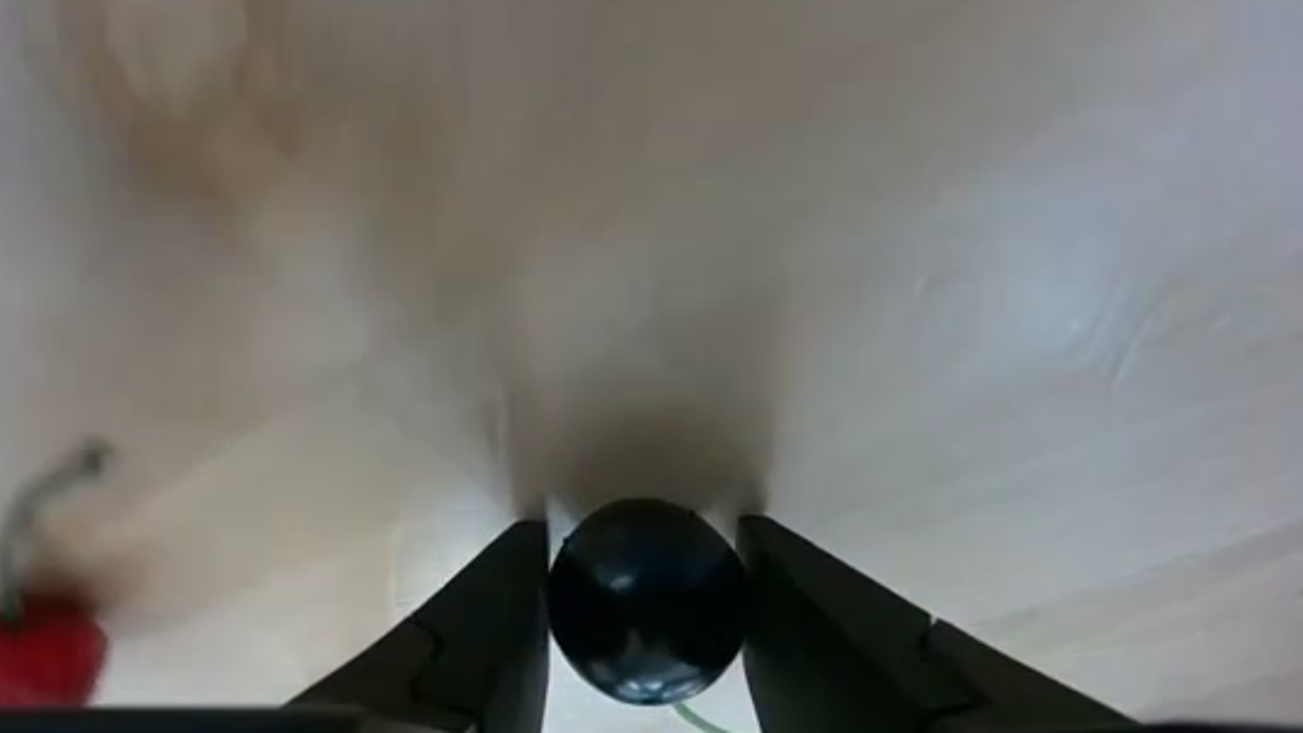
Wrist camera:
- Estimate how far from the lens the small red fruit is. (in centimeters) Answer in JSON.
- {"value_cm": 11}
- Is the dark round berry's width under 6 cm? Answer in JSON.
- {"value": true}
